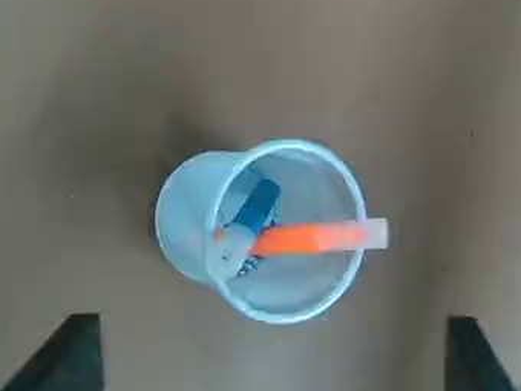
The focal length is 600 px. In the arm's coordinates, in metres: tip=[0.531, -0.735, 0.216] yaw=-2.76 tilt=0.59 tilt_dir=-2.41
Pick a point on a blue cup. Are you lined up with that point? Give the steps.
Blue cup: at (186, 216)
Going straight down, the gripper lands at: (99, 242)
Error right in the image ≈ 0.034 m
Error up in the image ≈ 0.017 m
Image right, in the arm's axes = (cos(yaw), sin(yaw)) = (cos(-2.76), sin(-2.76)) = (-0.928, -0.372)
Image up, in the arm's axes = (-sin(yaw), cos(yaw)) = (0.372, -0.928)
Move = error right × image right + error up × image up = 0.034 × (-0.928, -0.372) + 0.017 × (0.372, -0.928) = (-0.025, -0.028) m
Goal = tip + move = (0.531, -0.735) + (-0.025, -0.028) = (0.506, -0.763) m
Length of the move = √((-0.025)² + (-0.028)²) = 0.038 m
Lined up (within 0.02 m)? 0.038 ≥ 0.02, so no
